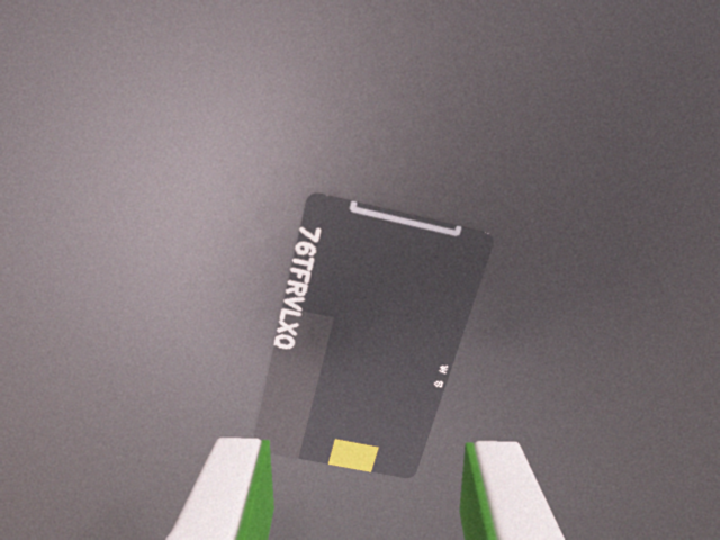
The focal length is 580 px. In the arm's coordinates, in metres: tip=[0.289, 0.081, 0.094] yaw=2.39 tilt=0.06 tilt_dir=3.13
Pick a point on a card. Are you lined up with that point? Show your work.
Card: at (368, 334)
Going straight down, the gripper lands at: (359, 359)
Offset right in the image: about 0.003 m
Offset up in the image: about 0.008 m
Image right, in the arm's axes = (cos(yaw), sin(yaw)) = (cos(2.39), sin(2.39)) = (-0.731, 0.683)
Image up, in the arm's axes = (-sin(yaw), cos(yaw)) = (-0.683, -0.731)
Move = offset right * image right + offset up * image up = 0.003 * (-0.731, 0.683) + 0.008 * (-0.683, -0.731) = (-0.008, -0.004) m
Target = tip + move = (0.289, 0.081) + (-0.008, -0.004) = (0.281, 0.077) m
Length of the move = sqrt((-0.008)^2 + (-0.004)^2) = 0.009 m
Lined up (within 0.02 m)? 0.009 < 0.02, so yes
